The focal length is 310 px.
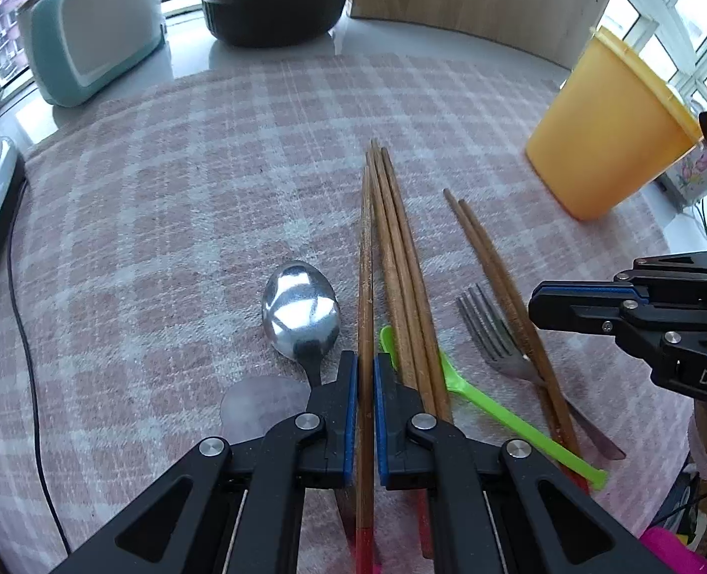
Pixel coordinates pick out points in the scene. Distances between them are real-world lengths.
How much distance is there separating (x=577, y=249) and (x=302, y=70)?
0.271 meters

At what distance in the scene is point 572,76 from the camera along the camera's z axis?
0.472ft

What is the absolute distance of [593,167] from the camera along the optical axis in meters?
0.162

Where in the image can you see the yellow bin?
[606, 143]

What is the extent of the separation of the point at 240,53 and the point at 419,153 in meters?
0.206

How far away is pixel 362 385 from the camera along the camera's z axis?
11.6cm

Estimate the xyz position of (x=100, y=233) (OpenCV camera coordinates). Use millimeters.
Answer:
(-150, -31, 135)

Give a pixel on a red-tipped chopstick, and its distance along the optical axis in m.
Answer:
(364, 278), 0.148 m

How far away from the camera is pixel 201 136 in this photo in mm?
170

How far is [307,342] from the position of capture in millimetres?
127

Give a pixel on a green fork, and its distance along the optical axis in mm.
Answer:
[491, 408], 129 mm

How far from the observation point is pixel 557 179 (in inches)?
7.78

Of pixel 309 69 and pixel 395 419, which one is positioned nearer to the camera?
pixel 395 419

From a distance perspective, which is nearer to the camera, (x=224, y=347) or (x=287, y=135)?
(x=224, y=347)

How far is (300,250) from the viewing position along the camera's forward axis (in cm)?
15.2

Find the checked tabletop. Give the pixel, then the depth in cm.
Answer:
[162, 217], 14.5 cm

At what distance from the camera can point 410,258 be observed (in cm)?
15.2

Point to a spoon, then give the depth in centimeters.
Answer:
(301, 310), 13.0 centimeters

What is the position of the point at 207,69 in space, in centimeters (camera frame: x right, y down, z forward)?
(-13.3, -19.5, 20.2)

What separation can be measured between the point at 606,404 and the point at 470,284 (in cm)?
14.1

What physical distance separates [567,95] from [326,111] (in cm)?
18.6
